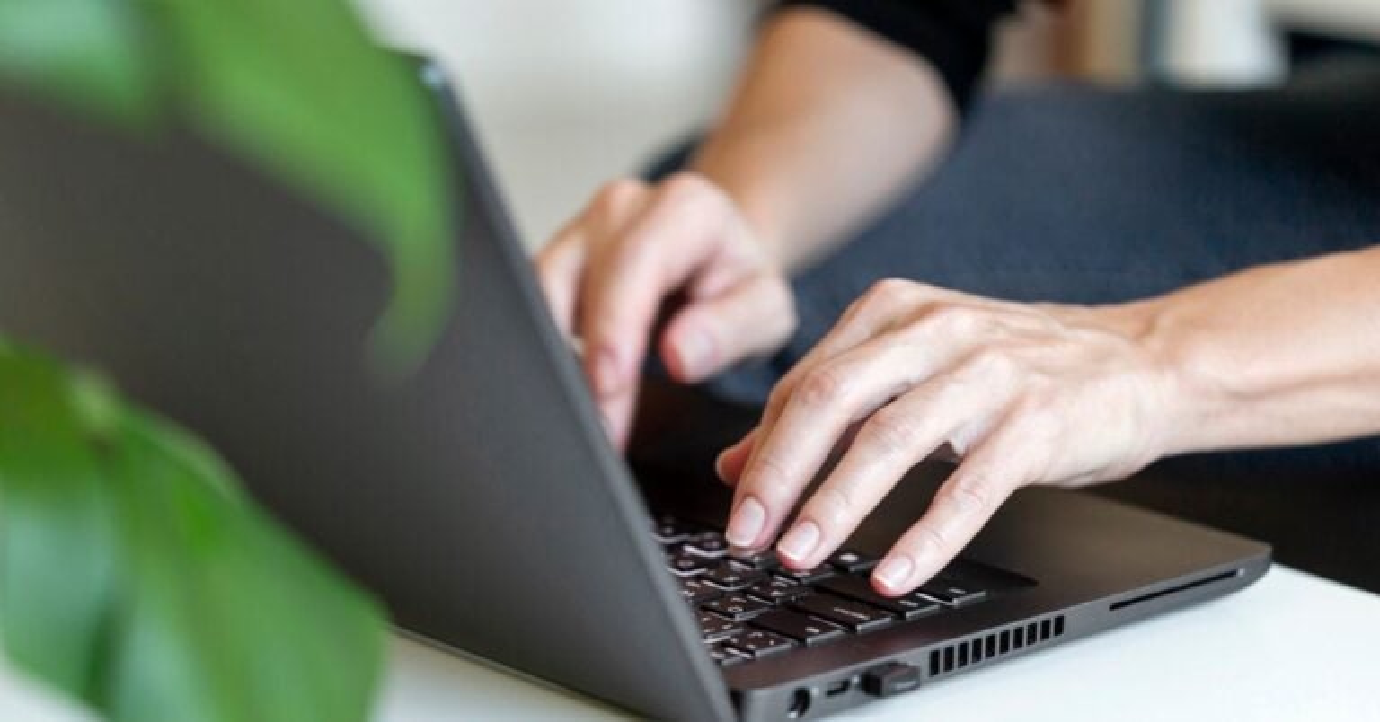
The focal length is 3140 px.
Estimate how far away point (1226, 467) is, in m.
1.428
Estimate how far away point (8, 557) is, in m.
0.671
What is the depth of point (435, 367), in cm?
94.4
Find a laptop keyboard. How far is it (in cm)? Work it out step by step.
Position in the image: (796, 597)
Endpoints: (681, 589), (987, 597)
Span in the image = sqrt((987 - 681)^2 + (597 - 589)^2) = 306 px
Actual span ≈ 11.0 cm
Distance from the camera = focal length * actual span / span in the image = 3140 * 11.0 / 306 = 112.9 cm
